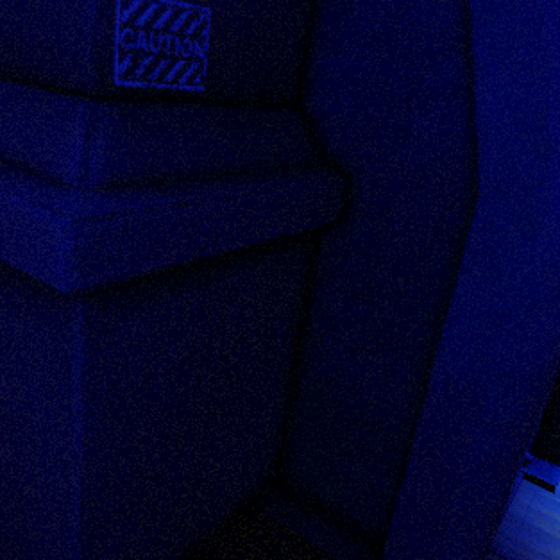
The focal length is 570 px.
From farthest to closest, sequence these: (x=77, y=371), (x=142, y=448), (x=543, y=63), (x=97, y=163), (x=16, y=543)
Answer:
(x=16, y=543)
(x=142, y=448)
(x=543, y=63)
(x=77, y=371)
(x=97, y=163)

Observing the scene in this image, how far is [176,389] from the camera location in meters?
4.82

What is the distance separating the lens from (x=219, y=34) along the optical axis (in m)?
4.55

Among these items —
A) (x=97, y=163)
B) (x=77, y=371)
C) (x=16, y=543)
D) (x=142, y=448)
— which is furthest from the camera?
(x=16, y=543)

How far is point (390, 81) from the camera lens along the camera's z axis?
517 cm

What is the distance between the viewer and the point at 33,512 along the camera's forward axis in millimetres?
4733

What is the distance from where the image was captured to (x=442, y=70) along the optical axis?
4.88 meters

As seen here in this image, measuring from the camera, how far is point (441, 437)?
5.27 meters

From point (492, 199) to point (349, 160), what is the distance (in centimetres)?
153

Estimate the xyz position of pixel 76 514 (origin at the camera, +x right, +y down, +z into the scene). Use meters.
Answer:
(-1.55, 1.78, 4.33)

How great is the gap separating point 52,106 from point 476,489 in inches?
190

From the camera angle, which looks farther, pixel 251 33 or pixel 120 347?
pixel 251 33

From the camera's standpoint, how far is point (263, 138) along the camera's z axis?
5.04 metres

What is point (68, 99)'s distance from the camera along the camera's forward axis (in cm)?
390

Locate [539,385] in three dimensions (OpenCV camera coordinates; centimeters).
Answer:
(228, 93, 501)

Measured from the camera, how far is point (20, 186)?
137 inches

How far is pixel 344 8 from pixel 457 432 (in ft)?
13.1

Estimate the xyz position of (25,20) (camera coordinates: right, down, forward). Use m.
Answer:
(-1.78, -1.82, 4.06)

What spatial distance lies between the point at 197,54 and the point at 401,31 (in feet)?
6.03

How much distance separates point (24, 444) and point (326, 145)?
3.81 metres

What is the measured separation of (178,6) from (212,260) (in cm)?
188

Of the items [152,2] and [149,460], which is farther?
[149,460]

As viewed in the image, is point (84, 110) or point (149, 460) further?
point (149, 460)
